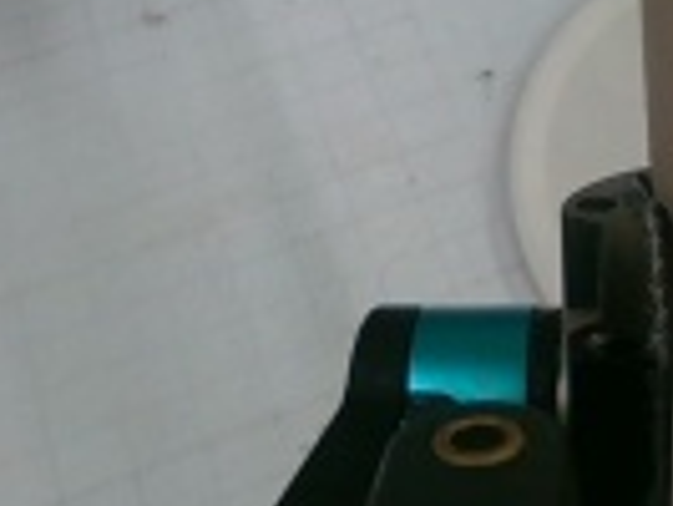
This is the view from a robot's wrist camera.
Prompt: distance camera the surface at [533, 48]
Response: 41.5 cm

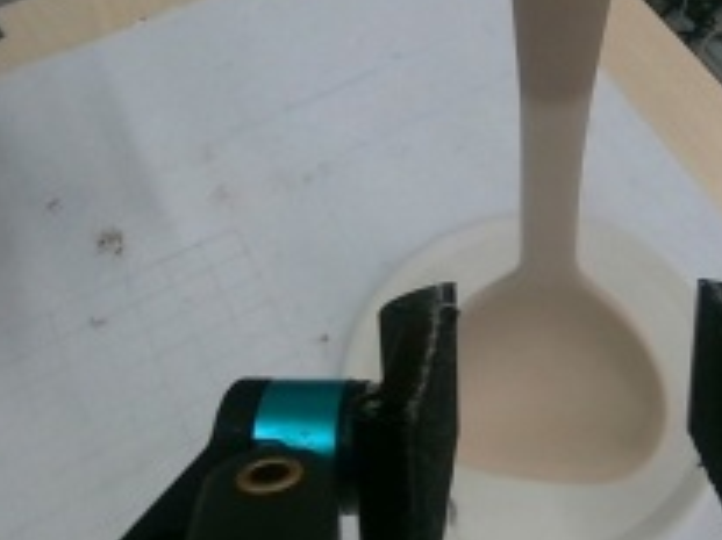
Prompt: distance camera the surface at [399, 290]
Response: 43.1 cm

